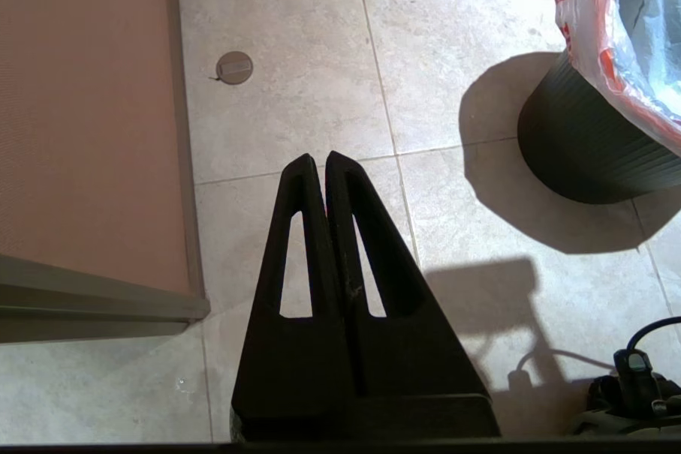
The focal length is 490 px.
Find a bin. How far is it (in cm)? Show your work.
Location: (592, 148)
Edge pixels: (529, 97), (640, 194)
Apparent span = sqrt((640 - 529)**2 + (194 - 97)**2) = 147 px
True span ~ 17.8 cm
Distance = focal length * true span / apparent span = 490 * 17.8 / 147 = 59.3 cm
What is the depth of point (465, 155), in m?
0.71
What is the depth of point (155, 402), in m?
0.64
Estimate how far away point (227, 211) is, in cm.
70.8
